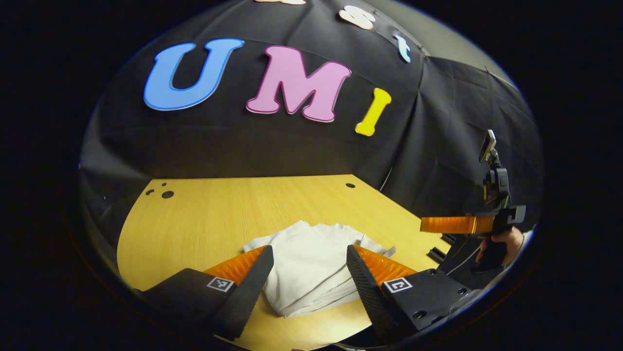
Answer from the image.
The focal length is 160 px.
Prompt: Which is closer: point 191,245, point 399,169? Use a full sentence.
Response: Out of point 191,245 and point 399,169, closest to the camera is point 191,245.

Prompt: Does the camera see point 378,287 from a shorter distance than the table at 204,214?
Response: yes

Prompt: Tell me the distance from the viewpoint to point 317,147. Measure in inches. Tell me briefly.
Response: The photo places point 317,147 at a depth of 23.4 in.

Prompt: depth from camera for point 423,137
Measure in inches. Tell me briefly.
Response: Point 423,137 is at a depth of 26.5 in.

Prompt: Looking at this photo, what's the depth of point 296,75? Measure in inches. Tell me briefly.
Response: The scene depth at point 296,75 is 14.8 in.

